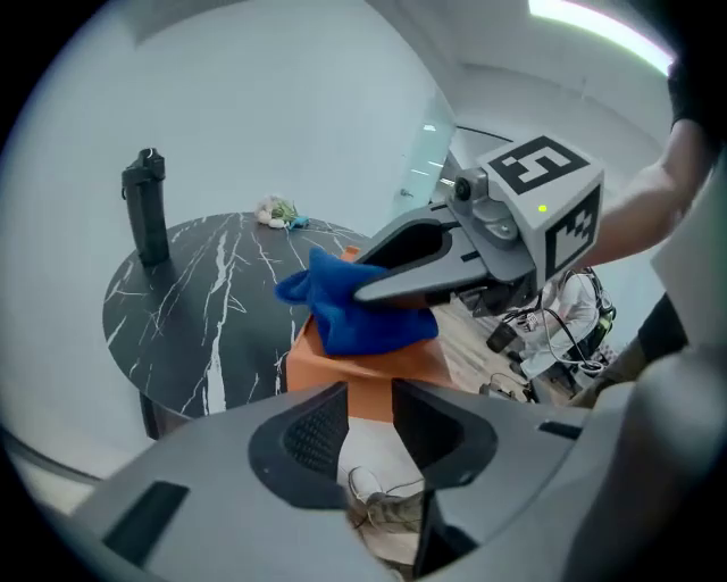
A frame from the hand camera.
Relative to the camera, the spot at pixel [357, 376] sits at a depth of 127 mm.
The image puts the spot at pixel [394, 182] at a depth of 1676 mm.
Out of the spot at pixel [473, 241] and the spot at pixel [322, 424], the one further from the camera is the spot at pixel [473, 241].
From where the picture was taken, the spot at pixel [335, 190] is about 1250 mm away.
Depth-wise, of the spot at pixel [465, 193] and the spot at pixel [283, 381], the nearer is the spot at pixel [465, 193].
